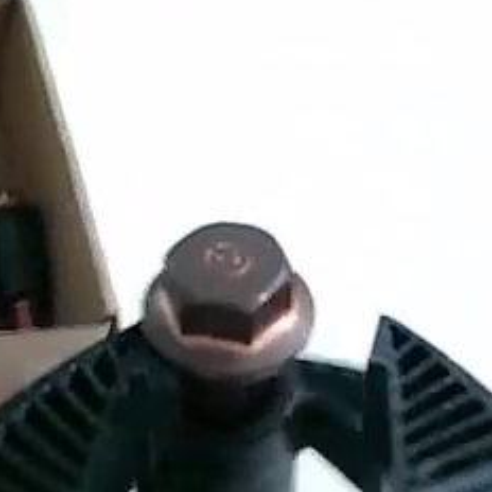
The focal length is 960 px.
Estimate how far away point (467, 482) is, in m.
0.11
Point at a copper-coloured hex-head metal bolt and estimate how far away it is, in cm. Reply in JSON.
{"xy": [230, 314], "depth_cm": 11.9}
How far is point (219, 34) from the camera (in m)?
0.47
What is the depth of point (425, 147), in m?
0.46
